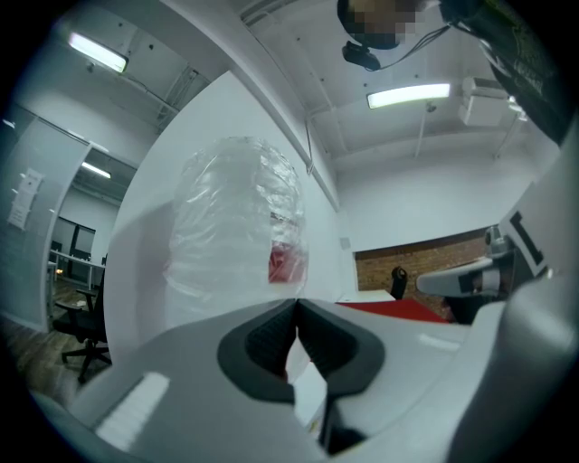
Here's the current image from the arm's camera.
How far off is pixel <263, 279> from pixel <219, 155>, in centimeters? 19.2 cm
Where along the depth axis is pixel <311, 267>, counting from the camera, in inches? 36.3 in
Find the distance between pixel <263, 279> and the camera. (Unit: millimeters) 161 mm
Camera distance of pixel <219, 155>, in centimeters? 17.7 cm
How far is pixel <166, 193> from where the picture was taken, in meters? 0.253 m
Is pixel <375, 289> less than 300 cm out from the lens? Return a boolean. true
